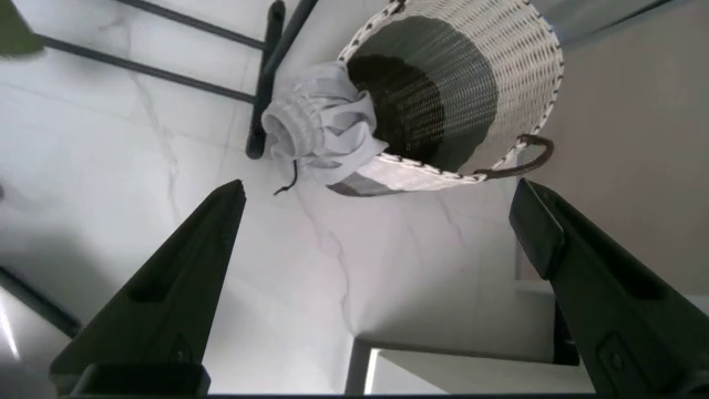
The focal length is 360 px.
**Question:** Not the pixel distance, the real one: how far is pixel (173, 131) from pixel (627, 83)?
**Answer:** 1216 mm

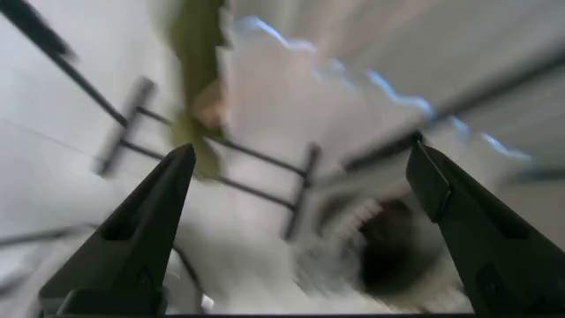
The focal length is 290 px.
**Question:** Not the pixel distance, the real one: how far is pixel (404, 241) from pixel (51, 268)?
**Answer:** 1228 mm

